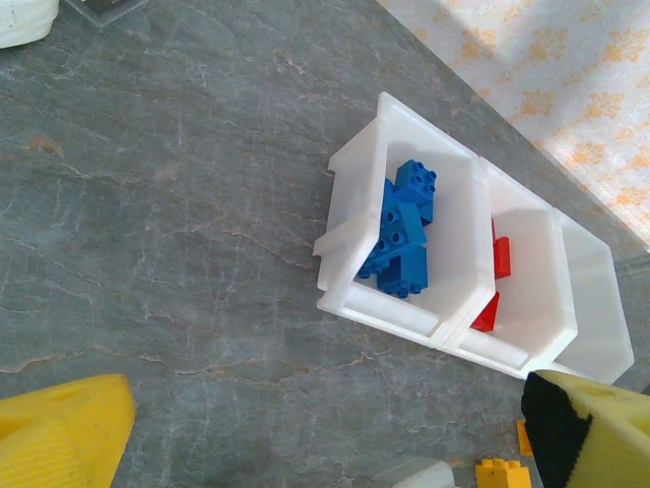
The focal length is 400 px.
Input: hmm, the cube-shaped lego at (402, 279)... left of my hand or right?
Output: right
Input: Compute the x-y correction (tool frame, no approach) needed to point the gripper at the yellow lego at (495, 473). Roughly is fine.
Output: 146 millimeters right and 251 millimeters down
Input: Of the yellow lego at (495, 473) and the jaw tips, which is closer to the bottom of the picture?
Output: the yellow lego at (495, 473)
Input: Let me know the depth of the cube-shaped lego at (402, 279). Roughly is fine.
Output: 335 millimeters
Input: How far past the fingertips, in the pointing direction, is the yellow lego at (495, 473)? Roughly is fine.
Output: 153 millimeters
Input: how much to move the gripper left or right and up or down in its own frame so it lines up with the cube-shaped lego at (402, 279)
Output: 65 millimeters right and 100 millimeters down
